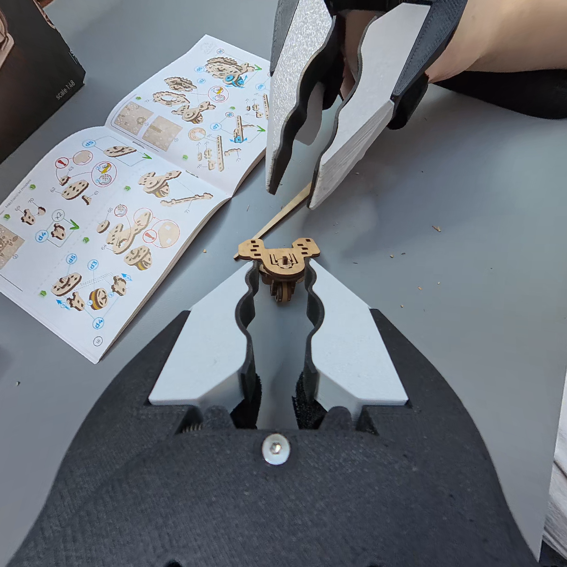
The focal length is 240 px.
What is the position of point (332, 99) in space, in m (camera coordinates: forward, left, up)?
(0.176, -0.036, 0.136)

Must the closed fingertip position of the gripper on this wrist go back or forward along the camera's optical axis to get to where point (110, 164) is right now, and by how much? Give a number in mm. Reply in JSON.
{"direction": "forward", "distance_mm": 37}

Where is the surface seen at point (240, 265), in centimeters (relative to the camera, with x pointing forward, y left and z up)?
(17.8, 3.2, 1.3)

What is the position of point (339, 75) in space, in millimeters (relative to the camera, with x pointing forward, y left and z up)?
(163, -39, 143)

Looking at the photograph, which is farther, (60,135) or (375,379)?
(60,135)

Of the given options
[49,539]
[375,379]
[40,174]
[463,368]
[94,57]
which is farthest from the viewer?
[94,57]

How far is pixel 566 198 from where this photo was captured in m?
0.198

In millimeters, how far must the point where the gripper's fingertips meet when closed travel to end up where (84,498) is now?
126

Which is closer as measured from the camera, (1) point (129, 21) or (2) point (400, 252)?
(2) point (400, 252)

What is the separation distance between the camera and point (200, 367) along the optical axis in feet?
0.237

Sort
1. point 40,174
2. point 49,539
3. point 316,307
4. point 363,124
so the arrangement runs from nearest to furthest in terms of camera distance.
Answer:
1. point 49,539
2. point 316,307
3. point 363,124
4. point 40,174

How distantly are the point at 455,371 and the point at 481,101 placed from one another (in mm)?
258

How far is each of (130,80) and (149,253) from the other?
196mm

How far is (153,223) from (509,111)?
33.7 cm

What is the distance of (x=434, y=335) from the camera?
16.4cm

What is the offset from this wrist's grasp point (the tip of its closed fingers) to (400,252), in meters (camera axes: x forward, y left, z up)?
(0.030, -0.090, 0.009)

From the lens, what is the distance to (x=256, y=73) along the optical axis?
23.7cm

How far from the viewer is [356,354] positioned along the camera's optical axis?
7.5 centimetres

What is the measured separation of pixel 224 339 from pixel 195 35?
339 millimetres

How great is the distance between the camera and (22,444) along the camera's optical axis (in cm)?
14.3

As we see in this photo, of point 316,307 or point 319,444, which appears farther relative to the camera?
point 316,307

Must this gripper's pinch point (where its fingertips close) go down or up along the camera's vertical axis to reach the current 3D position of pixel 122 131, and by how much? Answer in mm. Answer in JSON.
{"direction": "up", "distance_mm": 121}

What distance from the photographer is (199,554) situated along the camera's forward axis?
0.038 metres

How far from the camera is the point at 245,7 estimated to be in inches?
10.55

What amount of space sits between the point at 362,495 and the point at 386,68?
0.167 meters

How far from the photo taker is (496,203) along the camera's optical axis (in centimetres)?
19.6

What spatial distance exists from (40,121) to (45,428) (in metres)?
0.254
